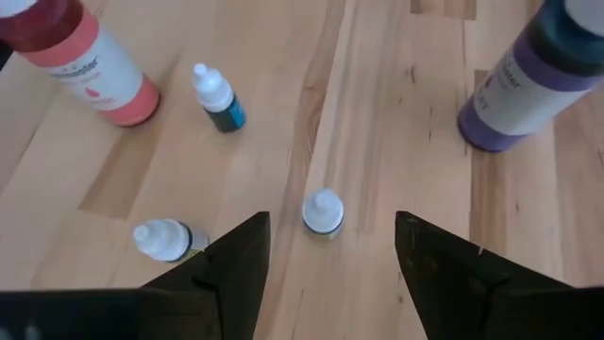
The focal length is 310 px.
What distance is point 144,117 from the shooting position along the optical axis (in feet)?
0.61

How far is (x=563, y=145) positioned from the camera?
16.8 cm

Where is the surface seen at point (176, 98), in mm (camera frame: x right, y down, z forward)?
(-83, -46, 194)

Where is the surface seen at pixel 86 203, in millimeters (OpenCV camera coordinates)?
(-126, 19, 173)

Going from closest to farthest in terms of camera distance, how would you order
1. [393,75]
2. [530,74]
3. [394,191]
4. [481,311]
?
[481,311]
[530,74]
[394,191]
[393,75]

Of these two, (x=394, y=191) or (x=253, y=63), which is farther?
(x=253, y=63)

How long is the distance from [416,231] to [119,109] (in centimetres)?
16.7

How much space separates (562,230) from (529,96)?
7.6 centimetres

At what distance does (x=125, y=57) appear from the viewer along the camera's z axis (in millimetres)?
160

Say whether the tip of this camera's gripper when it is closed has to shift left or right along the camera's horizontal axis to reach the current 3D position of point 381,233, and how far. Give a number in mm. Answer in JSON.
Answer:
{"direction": "right", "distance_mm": 28}

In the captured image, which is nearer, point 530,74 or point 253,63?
point 530,74

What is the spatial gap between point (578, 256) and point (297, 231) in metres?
0.14

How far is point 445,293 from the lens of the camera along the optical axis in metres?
0.07

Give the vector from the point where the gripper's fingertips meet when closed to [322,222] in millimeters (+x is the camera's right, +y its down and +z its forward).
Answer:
(-4, 3, 17)

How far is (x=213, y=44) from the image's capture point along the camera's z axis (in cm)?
20.7

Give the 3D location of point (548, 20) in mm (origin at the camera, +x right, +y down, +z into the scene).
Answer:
(85, -53, 107)

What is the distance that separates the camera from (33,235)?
0.17 meters

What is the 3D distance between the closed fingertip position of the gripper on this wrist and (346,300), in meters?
0.06

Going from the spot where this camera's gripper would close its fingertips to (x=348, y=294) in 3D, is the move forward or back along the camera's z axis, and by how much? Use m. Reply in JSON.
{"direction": "forward", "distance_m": 0.040}

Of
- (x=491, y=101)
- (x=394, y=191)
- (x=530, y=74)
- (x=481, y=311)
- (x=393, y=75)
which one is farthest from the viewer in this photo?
(x=393, y=75)

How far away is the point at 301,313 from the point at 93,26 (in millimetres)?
163

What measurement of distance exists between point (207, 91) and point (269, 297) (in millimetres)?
106

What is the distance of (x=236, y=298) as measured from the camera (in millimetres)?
69

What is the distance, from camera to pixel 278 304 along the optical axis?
14.9 centimetres

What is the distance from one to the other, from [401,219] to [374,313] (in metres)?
0.07

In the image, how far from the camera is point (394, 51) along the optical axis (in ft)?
0.64
